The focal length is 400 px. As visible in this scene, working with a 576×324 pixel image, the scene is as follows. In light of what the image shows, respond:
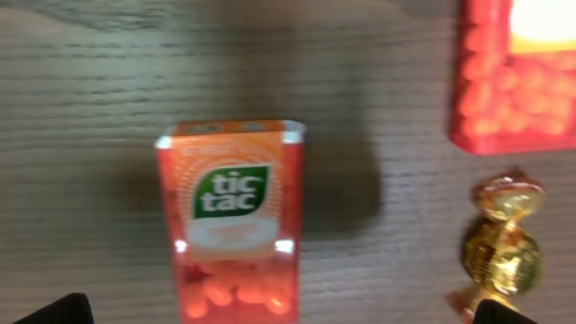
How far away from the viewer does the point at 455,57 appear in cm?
11.8

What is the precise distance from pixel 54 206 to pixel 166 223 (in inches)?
1.30

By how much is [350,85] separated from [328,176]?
0.028 m

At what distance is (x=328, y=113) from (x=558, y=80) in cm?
6.3

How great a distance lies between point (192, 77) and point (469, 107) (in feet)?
0.259

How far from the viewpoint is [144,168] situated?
4.56 inches

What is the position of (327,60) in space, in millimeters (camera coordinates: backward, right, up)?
(-114, 11, 28)

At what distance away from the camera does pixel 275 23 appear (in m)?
0.109

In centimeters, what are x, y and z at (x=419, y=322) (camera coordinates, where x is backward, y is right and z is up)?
(-14.6, 4.8, -5.9)

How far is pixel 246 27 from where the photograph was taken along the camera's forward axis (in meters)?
0.108

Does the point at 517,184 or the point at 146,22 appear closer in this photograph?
the point at 146,22

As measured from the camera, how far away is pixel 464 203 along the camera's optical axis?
0.437 ft

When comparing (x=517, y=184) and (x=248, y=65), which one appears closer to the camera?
(x=248, y=65)

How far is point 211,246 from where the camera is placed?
0.372ft

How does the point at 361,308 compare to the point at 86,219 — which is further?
the point at 361,308

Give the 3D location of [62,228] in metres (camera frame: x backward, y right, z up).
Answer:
(-0.118, -0.069, -0.020)

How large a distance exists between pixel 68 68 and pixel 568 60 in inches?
5.29

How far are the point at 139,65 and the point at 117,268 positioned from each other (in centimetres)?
6.4

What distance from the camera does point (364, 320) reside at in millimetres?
142

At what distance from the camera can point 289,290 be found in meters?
0.124

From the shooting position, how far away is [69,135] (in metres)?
0.110
